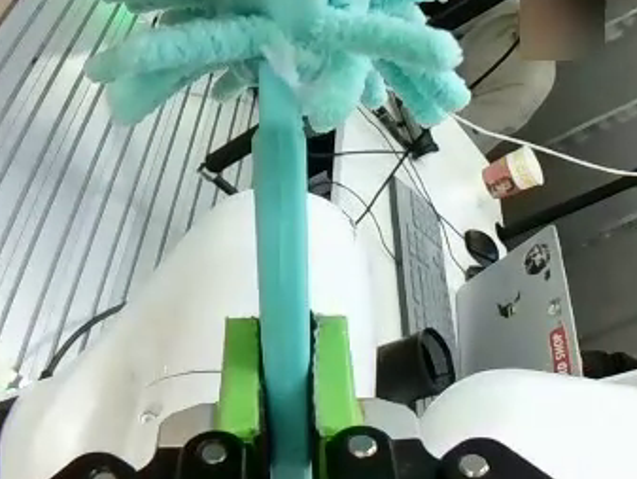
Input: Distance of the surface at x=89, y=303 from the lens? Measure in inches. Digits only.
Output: 26.8
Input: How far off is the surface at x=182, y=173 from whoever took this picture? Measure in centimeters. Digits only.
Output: 87.4
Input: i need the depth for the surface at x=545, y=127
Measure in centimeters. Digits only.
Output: 335.2
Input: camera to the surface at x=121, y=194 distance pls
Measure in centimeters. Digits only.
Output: 77.0
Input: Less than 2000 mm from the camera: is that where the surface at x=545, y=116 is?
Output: No.
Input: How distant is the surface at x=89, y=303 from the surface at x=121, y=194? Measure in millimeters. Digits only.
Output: 150
